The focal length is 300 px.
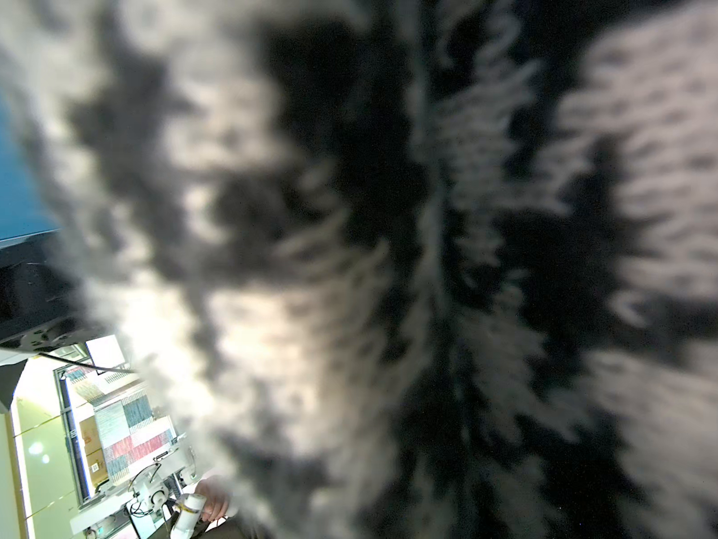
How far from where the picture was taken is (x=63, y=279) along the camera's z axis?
0.239 m

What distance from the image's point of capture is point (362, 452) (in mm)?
50

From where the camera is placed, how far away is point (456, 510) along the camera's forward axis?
59 mm

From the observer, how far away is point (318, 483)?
0.050 meters
